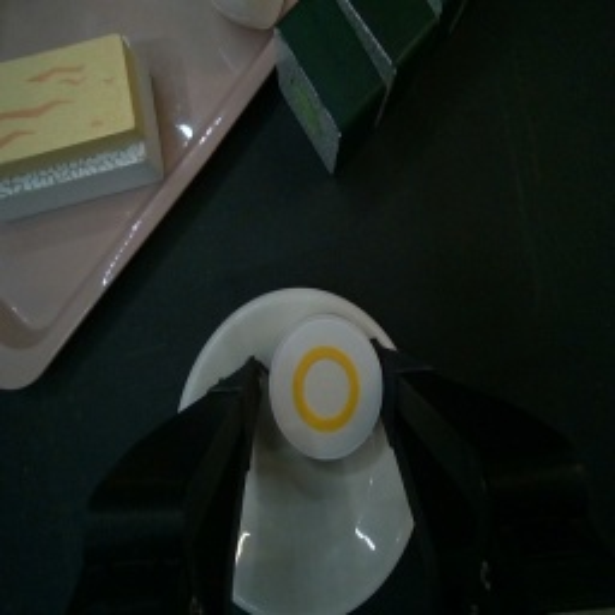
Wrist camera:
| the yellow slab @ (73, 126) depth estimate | 5 in |
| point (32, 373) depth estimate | 5 in |
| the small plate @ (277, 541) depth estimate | 5 in |
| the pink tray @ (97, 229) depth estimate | 6 in |
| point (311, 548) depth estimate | 5 in |
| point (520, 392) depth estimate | 6 in |
